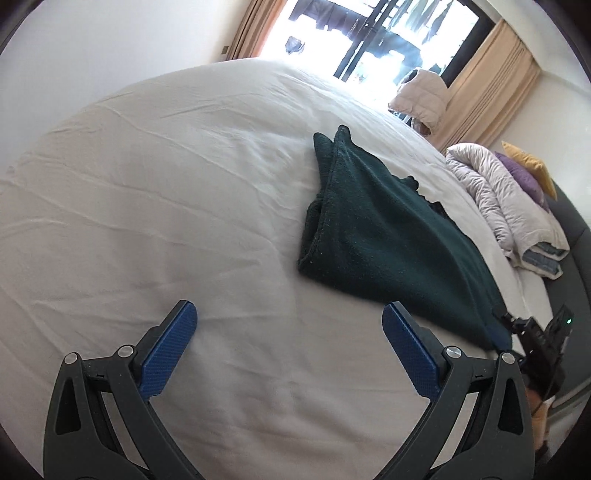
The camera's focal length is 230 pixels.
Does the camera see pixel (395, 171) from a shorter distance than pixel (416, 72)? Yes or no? yes
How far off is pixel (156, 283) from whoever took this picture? approximately 12.4cm
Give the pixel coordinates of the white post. not in frame
